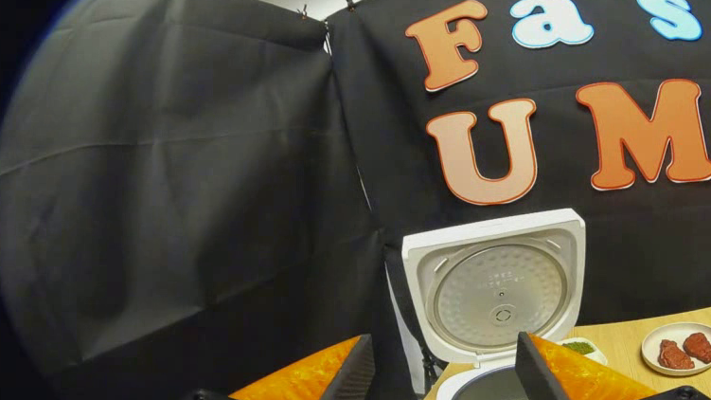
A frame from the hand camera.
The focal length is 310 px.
Input: For this image, determine the depth of the point at x=657, y=130. In centimeters, please. Digits only.
Output: 42.7
Input: From the camera's point of view, which is nearer: the point at x=393, y=35 or the point at x=241, y=233?
Output: point at x=241, y=233
Input: Where along the depth axis is the point at x=293, y=228, counting from the camera? In centimeters, please. Digits only.
Output: 79.6
Input: Say how far the point at x=216, y=348 is from the point at x=508, y=174. In centimeters, please. Digits only.
Output: 85.4
Input: How far from the camera would you say the point at x=216, y=348 is? In centimeters, please. Digits only.
Output: 52.5
Input: The point at x=637, y=158 or the point at x=508, y=174, farther from camera?
Output: point at x=508, y=174
